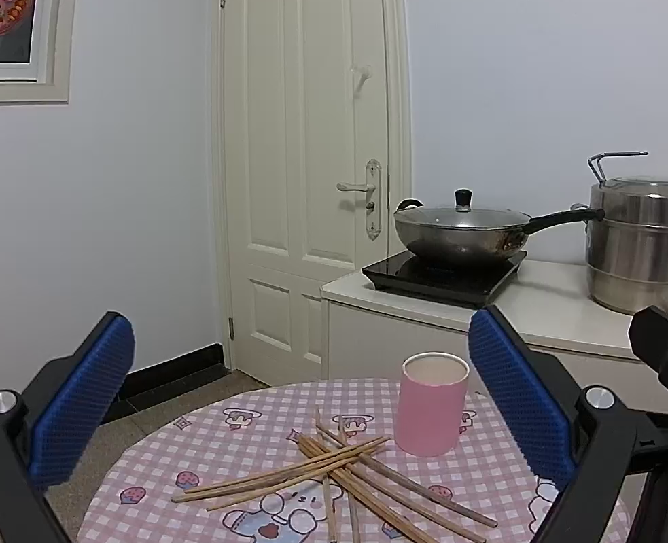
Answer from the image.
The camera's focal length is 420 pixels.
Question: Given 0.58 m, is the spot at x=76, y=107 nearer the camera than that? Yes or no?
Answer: No

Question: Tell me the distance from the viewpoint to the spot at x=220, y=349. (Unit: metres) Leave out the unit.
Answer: 2.04

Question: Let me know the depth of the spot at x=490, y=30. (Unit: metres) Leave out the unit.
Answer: 0.96

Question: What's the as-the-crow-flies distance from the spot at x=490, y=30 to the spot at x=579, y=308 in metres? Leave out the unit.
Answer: 0.77

